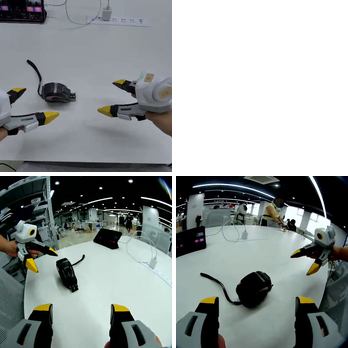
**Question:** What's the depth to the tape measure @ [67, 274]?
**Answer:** 22.6 centimeters

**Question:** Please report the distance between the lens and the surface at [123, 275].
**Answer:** 27.8 centimeters

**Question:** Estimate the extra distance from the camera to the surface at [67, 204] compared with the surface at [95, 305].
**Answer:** 390.8 centimeters

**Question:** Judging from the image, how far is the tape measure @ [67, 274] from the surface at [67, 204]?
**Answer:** 579.3 centimeters

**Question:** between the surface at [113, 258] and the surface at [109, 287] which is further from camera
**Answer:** the surface at [113, 258]

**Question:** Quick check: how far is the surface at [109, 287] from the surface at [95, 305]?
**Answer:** 8.1 centimeters

